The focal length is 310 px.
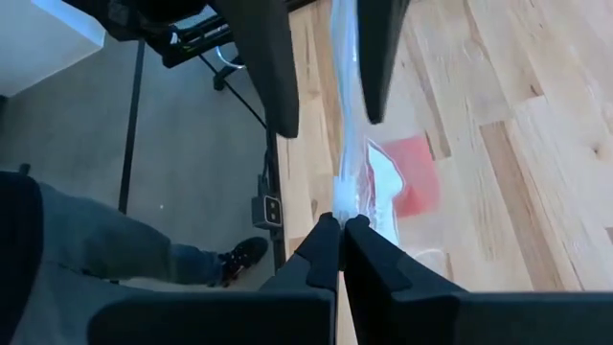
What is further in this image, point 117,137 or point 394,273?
point 117,137

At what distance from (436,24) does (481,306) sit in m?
0.569

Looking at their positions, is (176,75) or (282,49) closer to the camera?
(282,49)

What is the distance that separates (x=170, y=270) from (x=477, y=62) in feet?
3.166

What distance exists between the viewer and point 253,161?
1.536m

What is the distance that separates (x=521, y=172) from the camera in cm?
39.4

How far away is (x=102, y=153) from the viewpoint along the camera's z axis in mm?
2091

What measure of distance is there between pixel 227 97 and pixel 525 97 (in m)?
1.570

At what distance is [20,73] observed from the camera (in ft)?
8.752

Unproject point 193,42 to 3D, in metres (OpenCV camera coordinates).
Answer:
(-0.281, -0.311, 0.731)

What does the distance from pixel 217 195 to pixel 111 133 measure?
1.126 m

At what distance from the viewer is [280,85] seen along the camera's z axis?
9.9 cm

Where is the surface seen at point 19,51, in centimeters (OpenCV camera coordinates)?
(-234.3, -98.2, 246.4)

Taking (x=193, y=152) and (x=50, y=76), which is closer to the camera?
(x=193, y=152)

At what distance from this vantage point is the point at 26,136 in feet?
8.545

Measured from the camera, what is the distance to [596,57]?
0.399 m

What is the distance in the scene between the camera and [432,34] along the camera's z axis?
1.651ft

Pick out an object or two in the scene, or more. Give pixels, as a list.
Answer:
- crinkled clear plastic bag (351, 163)
